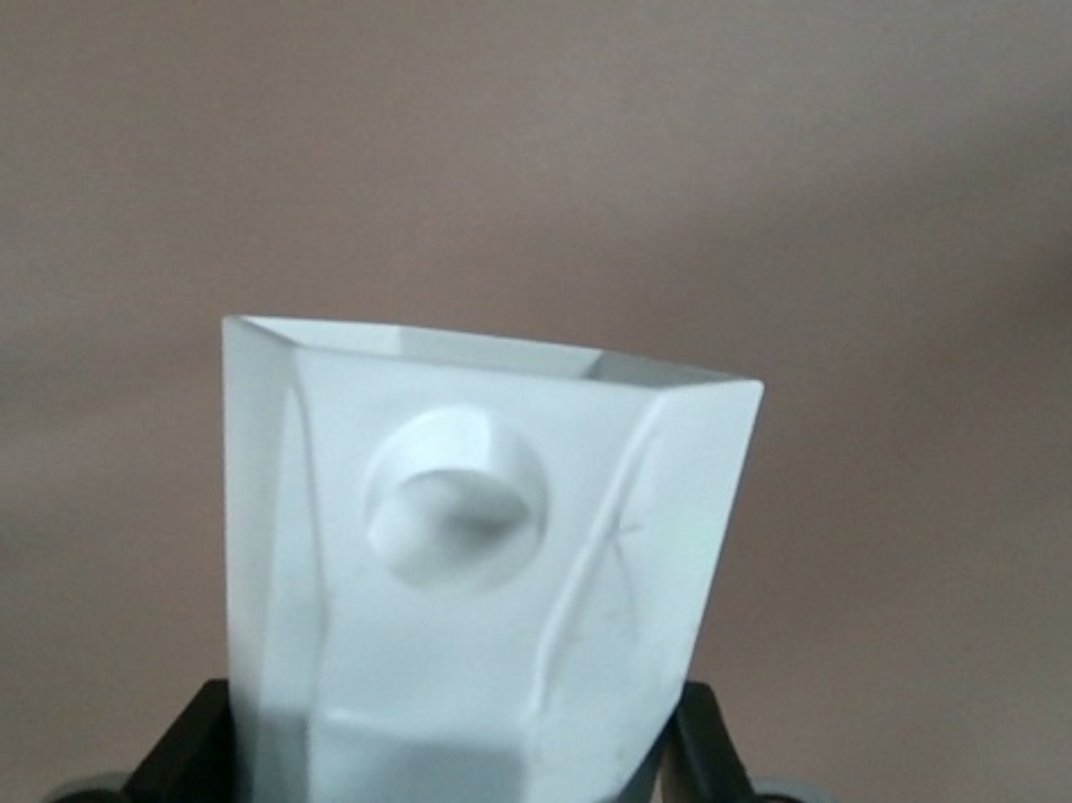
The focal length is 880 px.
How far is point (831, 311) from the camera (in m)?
0.550
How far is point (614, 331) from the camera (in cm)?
51.2
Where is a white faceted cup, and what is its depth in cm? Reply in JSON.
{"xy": [473, 521], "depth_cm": 11.0}
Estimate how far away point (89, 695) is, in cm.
45.6
